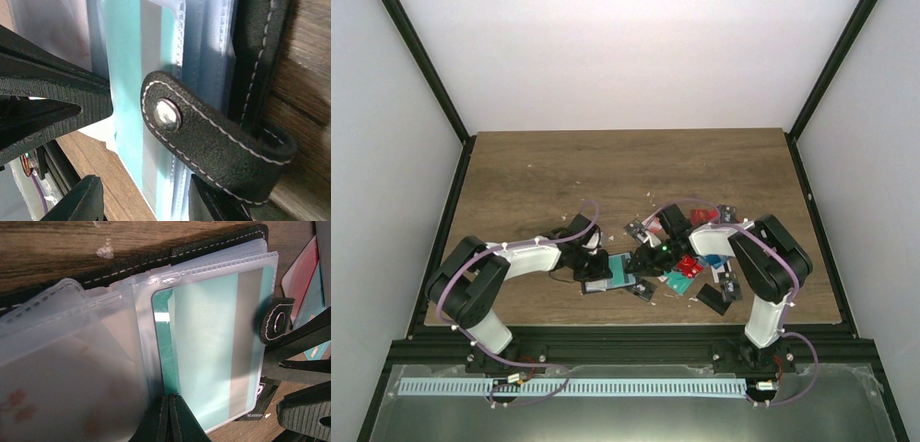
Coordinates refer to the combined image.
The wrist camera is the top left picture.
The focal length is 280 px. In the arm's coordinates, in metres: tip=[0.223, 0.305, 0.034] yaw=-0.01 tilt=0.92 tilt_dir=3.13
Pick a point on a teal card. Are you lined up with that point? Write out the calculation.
Teal card: pixel (126, 63)
Spot straight below the gripper: (161, 182)
Offset right in the picture ≈ -0.024 m
Offset up in the picture ≈ 0.038 m
Picture right, in the arm's axes = (cos(yaw), sin(yaw)) = (cos(-0.01), sin(-0.01)) = (1.000, -0.010)
Picture up, in the arm's axes = (-sin(yaw), cos(yaw)) = (0.010, 1.000)
Move = offset right × picture right + offset up × picture up = -0.024 × (1.000, -0.010) + 0.038 × (0.010, 1.000) = (-0.024, 0.038) m
Goal = tip + move = (0.223, 0.305) + (-0.024, 0.038) = (0.199, 0.343) m
Length of the move = √((-0.024)² + 0.038²) = 0.045 m
Lined up (within 0.02 m)? 0.045 ≥ 0.02, so no
